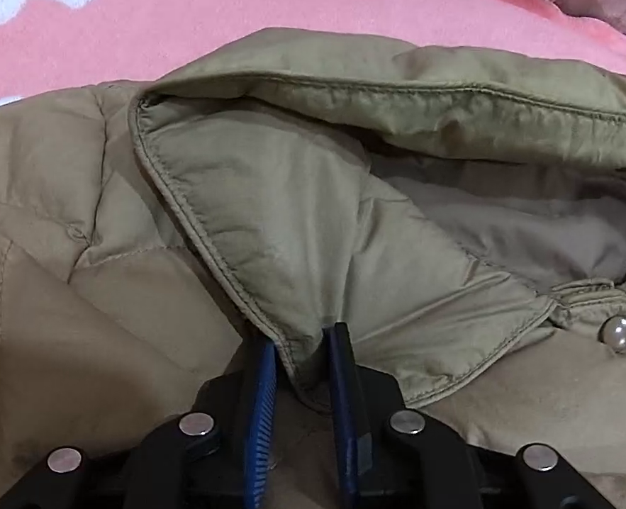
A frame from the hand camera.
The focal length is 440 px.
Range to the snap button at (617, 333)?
around 0.126 meters

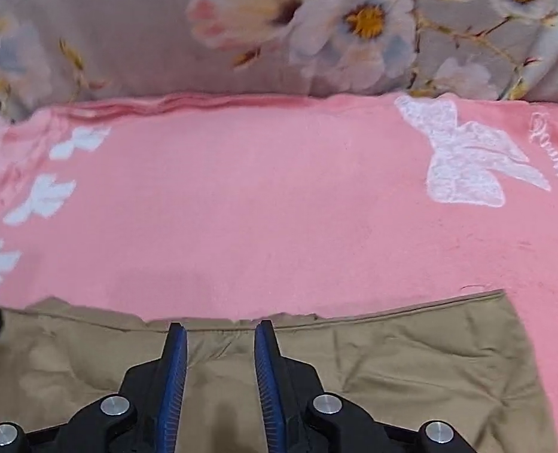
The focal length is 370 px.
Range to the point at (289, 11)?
around 0.466 meters

